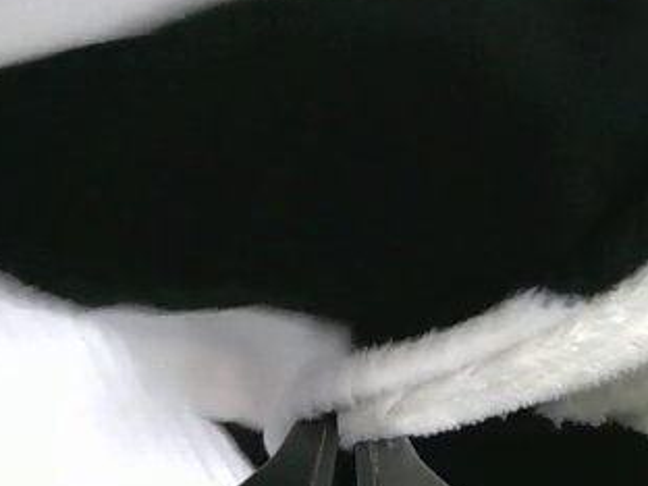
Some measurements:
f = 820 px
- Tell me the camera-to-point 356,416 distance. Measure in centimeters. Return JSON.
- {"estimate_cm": 13.4}
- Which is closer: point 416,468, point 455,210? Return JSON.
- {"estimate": "point 416,468"}
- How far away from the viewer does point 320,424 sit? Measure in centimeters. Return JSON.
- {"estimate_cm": 12.2}
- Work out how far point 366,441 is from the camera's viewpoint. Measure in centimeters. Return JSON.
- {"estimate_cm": 11.7}
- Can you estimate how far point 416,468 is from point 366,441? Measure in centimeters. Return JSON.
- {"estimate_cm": 1.7}
